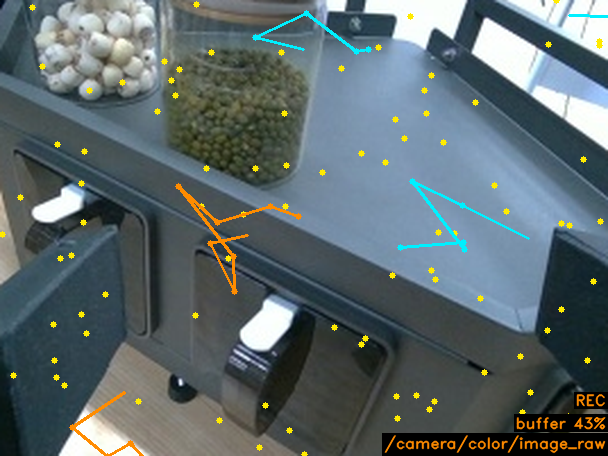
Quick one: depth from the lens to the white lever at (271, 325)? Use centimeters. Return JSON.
{"value_cm": 17.4}

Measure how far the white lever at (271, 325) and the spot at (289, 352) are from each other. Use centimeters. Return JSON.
{"value_cm": 1.4}

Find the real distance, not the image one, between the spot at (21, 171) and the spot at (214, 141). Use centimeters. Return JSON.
{"value_cm": 10.4}

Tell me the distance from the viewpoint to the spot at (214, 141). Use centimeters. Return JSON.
{"value_cm": 19.5}

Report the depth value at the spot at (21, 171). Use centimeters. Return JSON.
{"value_cm": 22.8}

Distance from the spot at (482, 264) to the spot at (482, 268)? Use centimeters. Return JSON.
{"value_cm": 0.3}

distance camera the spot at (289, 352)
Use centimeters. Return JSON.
{"value_cm": 18.0}

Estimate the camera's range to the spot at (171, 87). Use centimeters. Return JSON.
{"value_cm": 19.1}

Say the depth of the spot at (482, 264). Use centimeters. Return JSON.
{"value_cm": 19.7}

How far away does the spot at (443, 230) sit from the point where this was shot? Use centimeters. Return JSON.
{"value_cm": 21.0}

